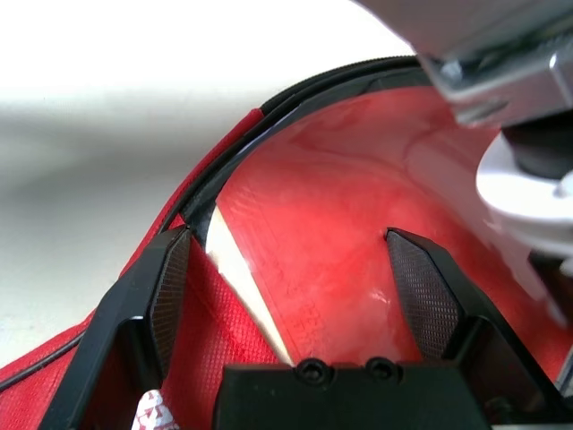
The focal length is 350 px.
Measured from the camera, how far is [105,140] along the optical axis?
133 mm

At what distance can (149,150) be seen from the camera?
0.132 metres

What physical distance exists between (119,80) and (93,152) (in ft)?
0.107

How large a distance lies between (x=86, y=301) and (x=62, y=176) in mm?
47

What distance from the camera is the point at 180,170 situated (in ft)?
0.429

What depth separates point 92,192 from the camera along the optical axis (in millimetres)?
127

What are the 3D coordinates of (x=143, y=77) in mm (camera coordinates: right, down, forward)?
(-56, -55, 142)

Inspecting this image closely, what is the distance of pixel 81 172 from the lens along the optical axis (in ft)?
0.425

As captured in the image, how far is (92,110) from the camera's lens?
0.137m

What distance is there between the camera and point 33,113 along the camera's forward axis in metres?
0.135

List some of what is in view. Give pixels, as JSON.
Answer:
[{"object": "ping-pong paddle", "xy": [358, 233]}]

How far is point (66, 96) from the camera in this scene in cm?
13.8

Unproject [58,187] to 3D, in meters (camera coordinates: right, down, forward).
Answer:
(-0.081, -0.010, 0.128)

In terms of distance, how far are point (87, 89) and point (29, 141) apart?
30mm

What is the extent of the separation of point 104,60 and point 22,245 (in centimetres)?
7.9
